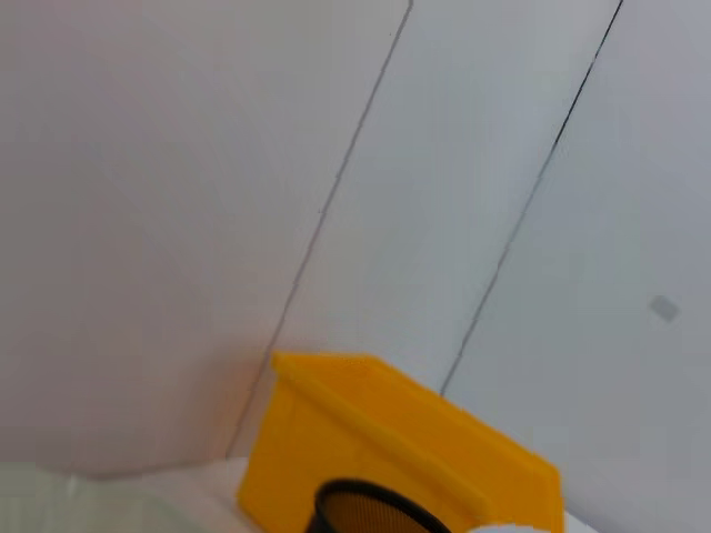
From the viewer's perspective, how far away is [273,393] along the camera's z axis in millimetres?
488

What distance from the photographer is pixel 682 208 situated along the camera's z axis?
2.542ft

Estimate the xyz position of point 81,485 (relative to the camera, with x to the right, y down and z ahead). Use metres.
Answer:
(-0.140, 0.114, 0.361)

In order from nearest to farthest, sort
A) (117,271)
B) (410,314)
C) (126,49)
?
(126,49) → (117,271) → (410,314)

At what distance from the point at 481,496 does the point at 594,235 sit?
1.684ft

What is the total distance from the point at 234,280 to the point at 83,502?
7.70 inches

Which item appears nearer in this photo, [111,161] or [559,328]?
[111,161]

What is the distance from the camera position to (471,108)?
0.66m

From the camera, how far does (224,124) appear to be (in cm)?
43.7

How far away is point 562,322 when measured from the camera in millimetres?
835

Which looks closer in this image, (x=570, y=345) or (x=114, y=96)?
(x=114, y=96)

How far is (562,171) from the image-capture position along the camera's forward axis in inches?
33.32

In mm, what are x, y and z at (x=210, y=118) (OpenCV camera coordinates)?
(-86, -95, 426)

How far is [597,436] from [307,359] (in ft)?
1.47

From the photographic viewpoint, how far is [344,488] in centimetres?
37.5

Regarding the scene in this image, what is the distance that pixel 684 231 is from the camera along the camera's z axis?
772 millimetres

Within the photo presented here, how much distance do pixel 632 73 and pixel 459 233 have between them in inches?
11.40

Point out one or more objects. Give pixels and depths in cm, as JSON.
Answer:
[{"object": "bin", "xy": [367, 445], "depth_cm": 44.1}]
